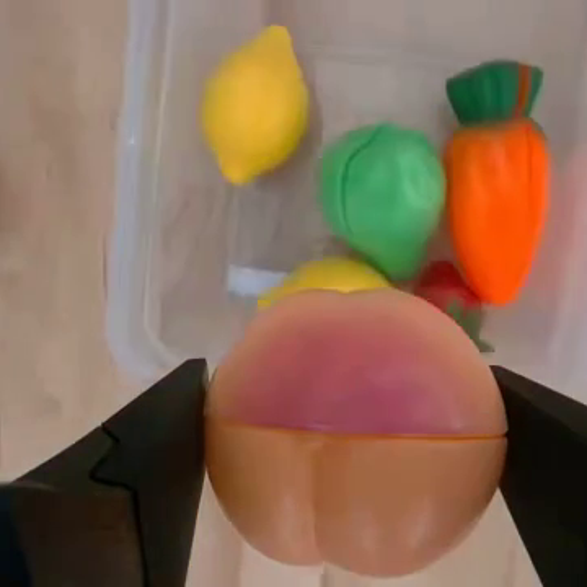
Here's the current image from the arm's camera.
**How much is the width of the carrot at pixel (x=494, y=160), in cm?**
3.5 cm

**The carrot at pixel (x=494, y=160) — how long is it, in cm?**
6.8 cm

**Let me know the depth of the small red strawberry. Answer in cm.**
21.2 cm

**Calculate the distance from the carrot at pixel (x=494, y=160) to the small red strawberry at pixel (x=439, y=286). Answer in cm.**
5.2 cm

